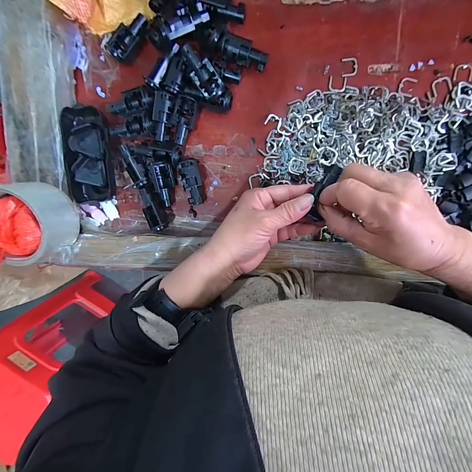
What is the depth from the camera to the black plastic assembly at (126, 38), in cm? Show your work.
Opposite edges: (147, 20), (112, 56)
Real size across the view ≈ 5.9 cm
Apparent size = √((147 - 112)² + (56 - 20)²) = 50 px
Focal length ≈ 230 px
Distance = focal length · real size / apparent size = 230 · 5.9 / 50 = 27.1 cm
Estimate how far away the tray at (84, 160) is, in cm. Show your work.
Opposite edges: (81, 105), (93, 201)
Real size across the view ≈ 11.8 cm
Apparent size = √((93 - 81)² + (201 - 105)²) = 97 px
Distance = focal length · real size / apparent size = 230 · 11.8 / 97 = 28.0 cm
